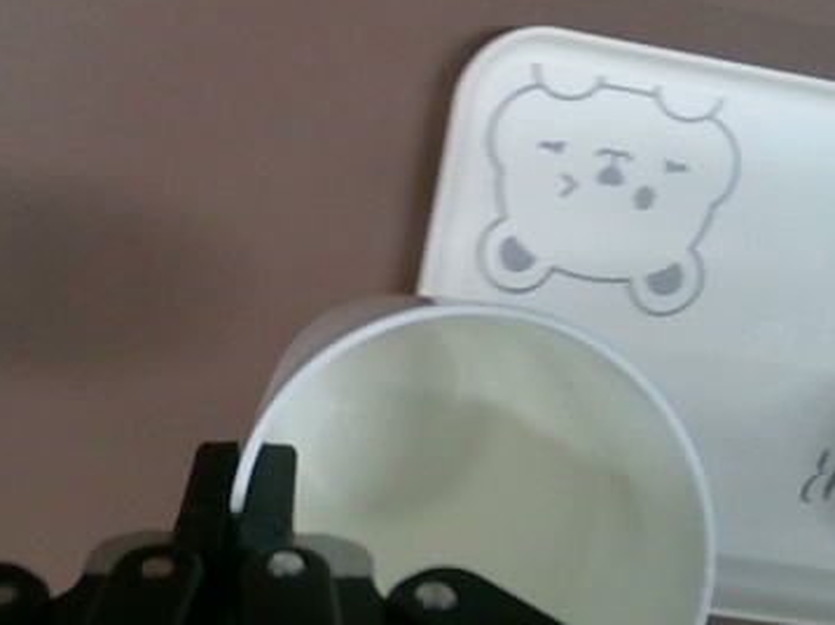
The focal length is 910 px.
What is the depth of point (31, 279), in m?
0.346
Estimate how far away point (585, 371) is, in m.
0.164
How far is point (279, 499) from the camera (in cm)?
14.1
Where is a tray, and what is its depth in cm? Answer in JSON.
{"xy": [803, 251], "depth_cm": 36.0}
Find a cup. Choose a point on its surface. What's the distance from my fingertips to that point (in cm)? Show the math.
Where the fingertips would meet: pixel (242, 528), depth: about 16.4 cm
Cup: pixel (475, 438), depth: about 20.2 cm
Forward = object depth - fingertip depth = 20.2 - 16.4 = 3.8 cm
Right of the fingertips: about 5.0 cm
Down from the fingertips: about -0.6 cm
Total distance = sqrt(forward^2 + right^2 + down^2) = sqrt(3.8^2 + 5.0^2 + (-0.6)^2) = 6.3 cm
